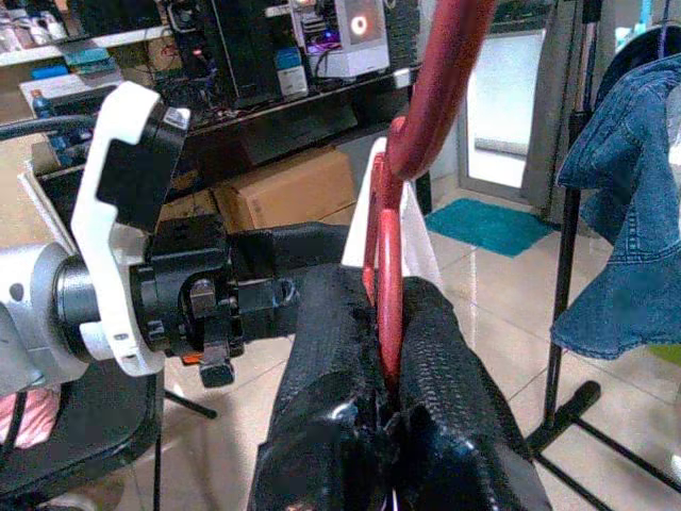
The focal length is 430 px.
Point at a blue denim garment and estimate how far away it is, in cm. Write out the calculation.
Position in the image: (628, 309)
Edge pixels: (616, 85), (616, 357)
Size in the image = 357 - 85 = 272 px
Actual size ≈ 31.5 cm
Distance from the camera = focal length * actual size / size in the image = 430 * 31.5 / 272 = 49.8 cm
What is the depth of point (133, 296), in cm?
15.8
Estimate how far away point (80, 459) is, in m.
0.713
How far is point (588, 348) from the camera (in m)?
0.507
